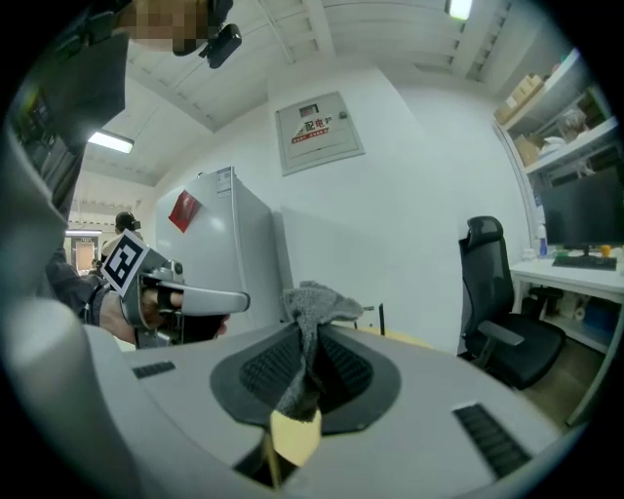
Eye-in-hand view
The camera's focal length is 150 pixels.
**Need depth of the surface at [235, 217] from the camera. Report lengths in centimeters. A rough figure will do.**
It's roughly 53 centimeters from the lens.

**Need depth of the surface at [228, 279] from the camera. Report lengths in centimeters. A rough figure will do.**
It's roughly 51 centimeters from the lens.

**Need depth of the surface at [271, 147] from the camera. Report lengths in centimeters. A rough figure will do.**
It's roughly 112 centimeters from the lens.

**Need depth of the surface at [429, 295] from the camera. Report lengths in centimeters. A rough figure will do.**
It's roughly 61 centimeters from the lens.

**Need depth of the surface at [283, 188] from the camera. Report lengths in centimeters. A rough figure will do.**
It's roughly 82 centimeters from the lens.

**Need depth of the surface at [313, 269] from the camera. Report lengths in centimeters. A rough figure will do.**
It's roughly 77 centimeters from the lens.

